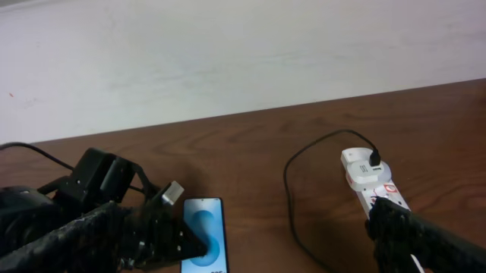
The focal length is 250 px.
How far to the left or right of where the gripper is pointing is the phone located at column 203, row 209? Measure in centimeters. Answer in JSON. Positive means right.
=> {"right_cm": -7.6}
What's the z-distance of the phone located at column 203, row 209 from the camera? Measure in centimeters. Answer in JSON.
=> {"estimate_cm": 48.2}
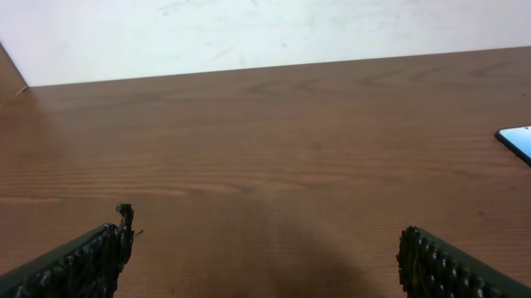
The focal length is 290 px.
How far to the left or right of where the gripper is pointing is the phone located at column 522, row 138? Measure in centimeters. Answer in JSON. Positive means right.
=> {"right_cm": 30.8}
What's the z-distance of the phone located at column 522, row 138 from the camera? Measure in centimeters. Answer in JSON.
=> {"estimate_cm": 33.6}
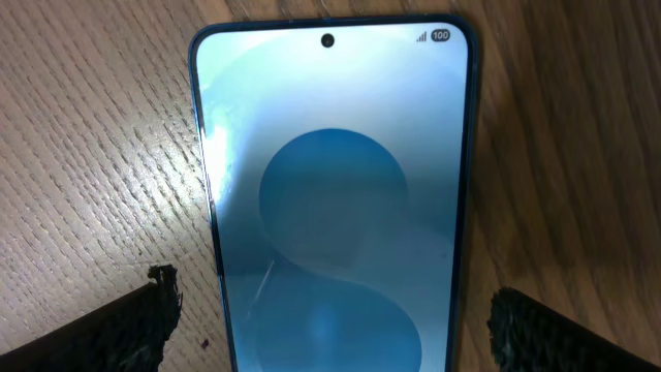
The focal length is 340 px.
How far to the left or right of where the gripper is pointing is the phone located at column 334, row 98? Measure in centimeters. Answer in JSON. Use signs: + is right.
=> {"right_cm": 0.1}
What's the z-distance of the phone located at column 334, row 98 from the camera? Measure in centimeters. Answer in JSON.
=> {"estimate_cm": 9.5}
